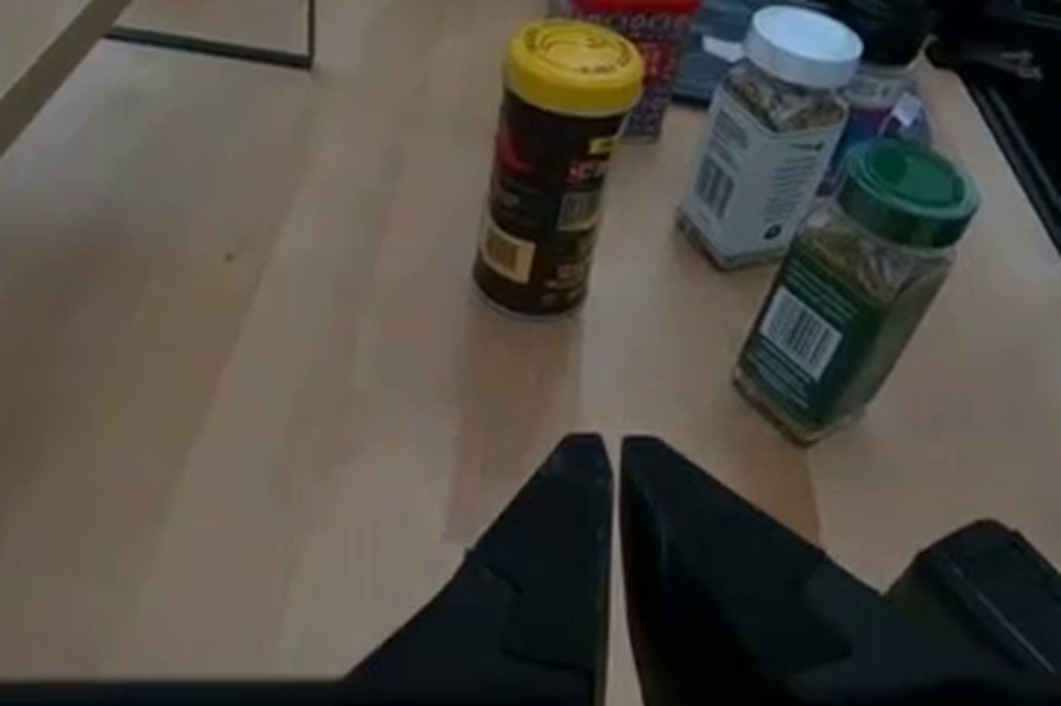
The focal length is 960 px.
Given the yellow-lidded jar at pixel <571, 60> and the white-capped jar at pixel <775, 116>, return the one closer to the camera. the yellow-lidded jar
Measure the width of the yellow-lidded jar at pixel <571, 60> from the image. around 40 mm
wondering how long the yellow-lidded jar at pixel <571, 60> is around 114 mm
